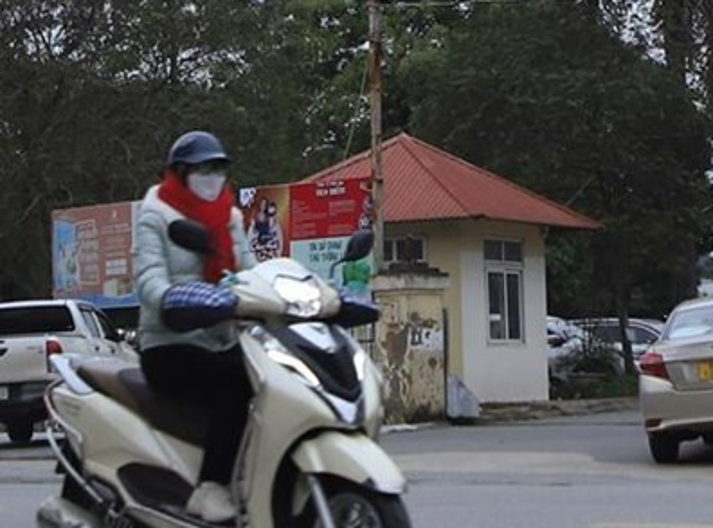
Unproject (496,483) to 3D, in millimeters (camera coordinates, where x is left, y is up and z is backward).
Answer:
(-1243, -1956, -13653)

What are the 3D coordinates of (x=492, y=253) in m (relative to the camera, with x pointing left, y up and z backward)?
(-2.47, 0.20, -27.93)

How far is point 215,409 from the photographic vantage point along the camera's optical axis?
21.8 ft

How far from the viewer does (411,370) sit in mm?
22679

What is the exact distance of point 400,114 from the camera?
46.5m

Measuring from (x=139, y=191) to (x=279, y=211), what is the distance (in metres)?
10.6

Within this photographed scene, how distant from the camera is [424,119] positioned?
34.4 metres

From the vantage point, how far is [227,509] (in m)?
6.51

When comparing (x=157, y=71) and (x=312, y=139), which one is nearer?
(x=157, y=71)

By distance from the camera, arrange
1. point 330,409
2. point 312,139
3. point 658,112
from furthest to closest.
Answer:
point 312,139, point 658,112, point 330,409

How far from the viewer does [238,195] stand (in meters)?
25.8

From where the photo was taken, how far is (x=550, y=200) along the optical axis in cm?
3077

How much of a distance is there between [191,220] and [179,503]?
1246 mm

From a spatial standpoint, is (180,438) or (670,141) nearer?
(180,438)

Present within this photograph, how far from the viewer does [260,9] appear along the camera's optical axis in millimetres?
35940

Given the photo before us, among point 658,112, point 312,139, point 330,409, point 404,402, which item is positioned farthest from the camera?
point 312,139

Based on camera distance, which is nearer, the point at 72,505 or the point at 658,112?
the point at 72,505

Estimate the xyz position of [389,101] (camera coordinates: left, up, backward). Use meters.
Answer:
(-0.98, 4.78, -45.57)

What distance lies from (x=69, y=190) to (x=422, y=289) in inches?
523

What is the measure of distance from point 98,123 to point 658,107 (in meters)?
12.0

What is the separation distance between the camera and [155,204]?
274 inches

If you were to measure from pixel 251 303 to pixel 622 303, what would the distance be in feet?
89.8

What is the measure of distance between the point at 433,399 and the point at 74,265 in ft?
28.0
